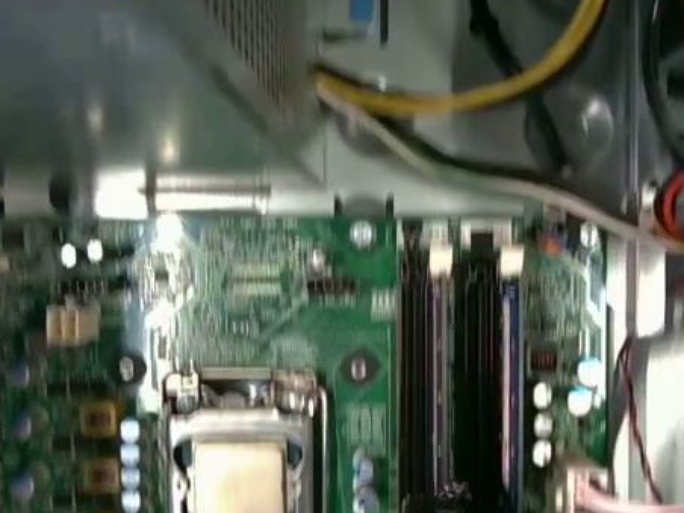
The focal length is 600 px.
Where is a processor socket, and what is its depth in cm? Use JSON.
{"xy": [238, 478], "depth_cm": 19.0}
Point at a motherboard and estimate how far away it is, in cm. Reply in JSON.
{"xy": [171, 407], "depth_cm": 19.2}
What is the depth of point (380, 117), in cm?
18.2
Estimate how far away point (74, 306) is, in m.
0.187
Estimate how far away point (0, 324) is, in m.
0.194
